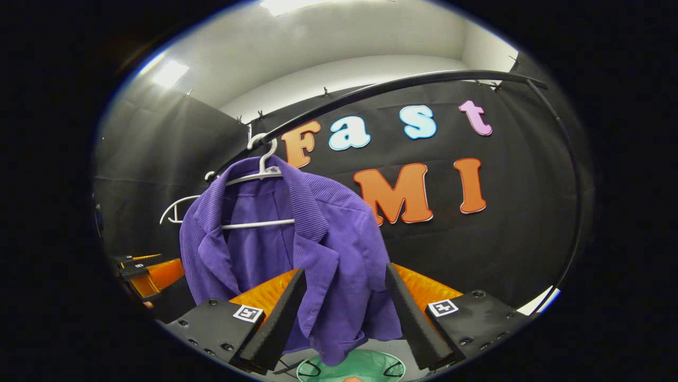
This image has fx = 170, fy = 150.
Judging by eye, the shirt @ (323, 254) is 27.0 cm from the camera.
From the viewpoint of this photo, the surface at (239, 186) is 30.4 cm away.
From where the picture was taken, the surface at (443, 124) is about 74.5 cm away.
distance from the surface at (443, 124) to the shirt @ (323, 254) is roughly 95.9 cm
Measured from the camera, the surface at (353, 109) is 95.9 cm away.
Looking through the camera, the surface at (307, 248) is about 27.0 cm away.
